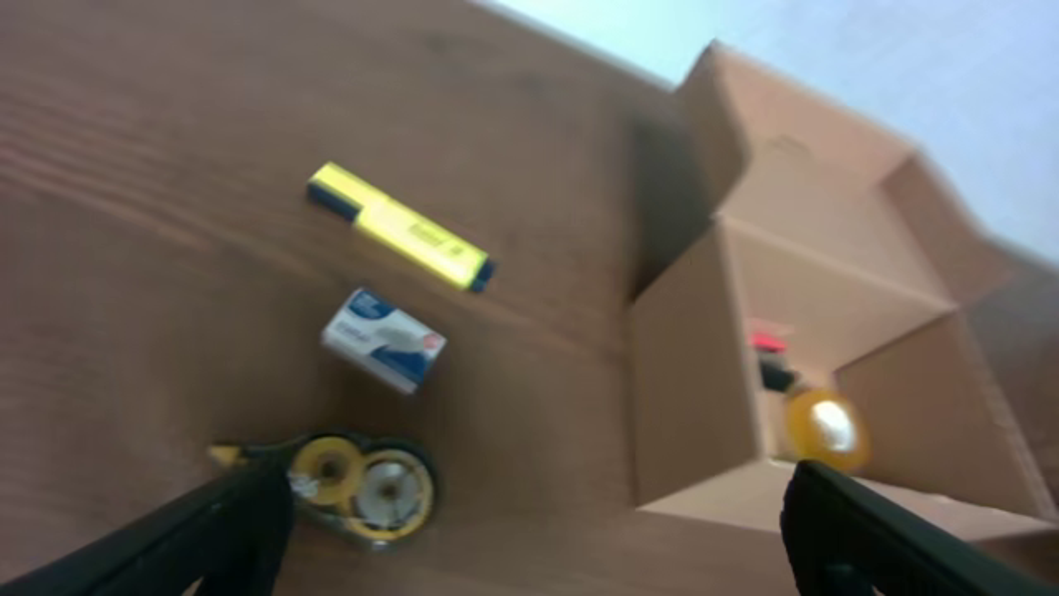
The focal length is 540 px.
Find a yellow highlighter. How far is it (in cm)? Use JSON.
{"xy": [340, 191], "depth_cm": 30.5}
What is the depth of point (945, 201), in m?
0.374
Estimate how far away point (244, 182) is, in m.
0.301
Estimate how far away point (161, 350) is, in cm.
23.9
